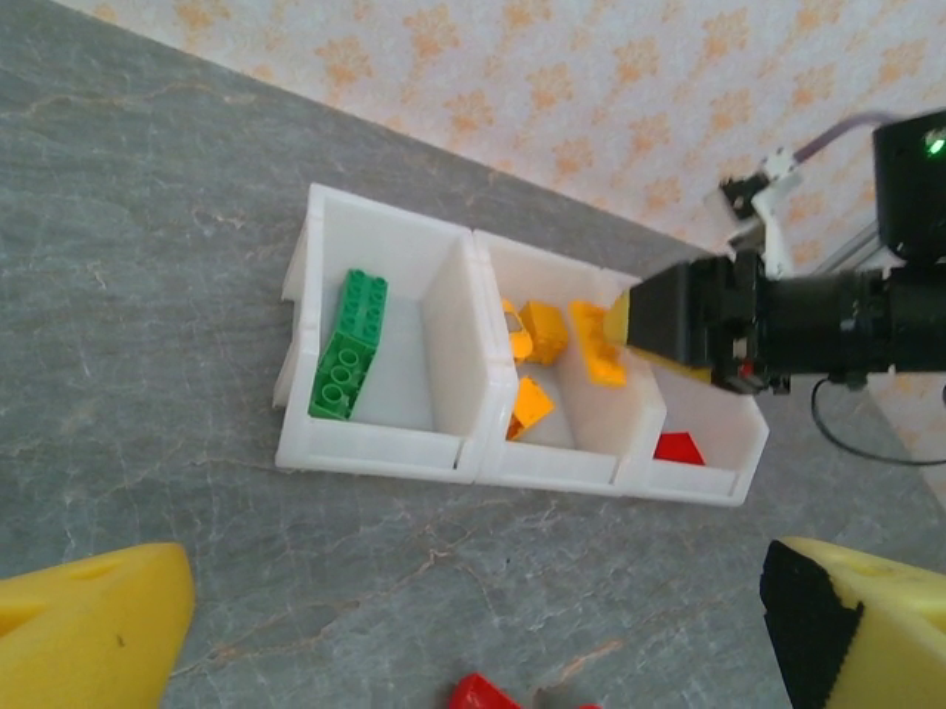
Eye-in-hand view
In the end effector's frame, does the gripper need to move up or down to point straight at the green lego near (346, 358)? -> down
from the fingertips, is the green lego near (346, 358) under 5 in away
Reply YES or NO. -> NO
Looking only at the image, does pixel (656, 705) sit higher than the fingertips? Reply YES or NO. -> NO
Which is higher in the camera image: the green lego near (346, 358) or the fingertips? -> the green lego near (346, 358)
